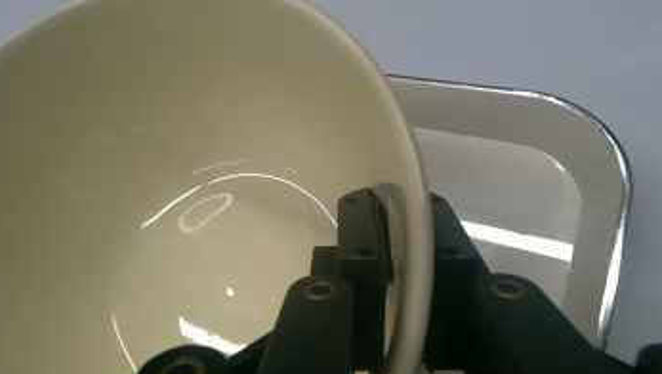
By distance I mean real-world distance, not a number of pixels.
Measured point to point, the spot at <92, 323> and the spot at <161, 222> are 0.044 meters apart.
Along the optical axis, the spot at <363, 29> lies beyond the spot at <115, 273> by 0.027 meters.
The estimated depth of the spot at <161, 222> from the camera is 0.172 meters.
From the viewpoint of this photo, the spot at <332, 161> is 0.142 meters away.
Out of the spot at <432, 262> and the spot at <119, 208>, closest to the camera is the spot at <432, 262>.
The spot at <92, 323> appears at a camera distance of 0.157 meters.
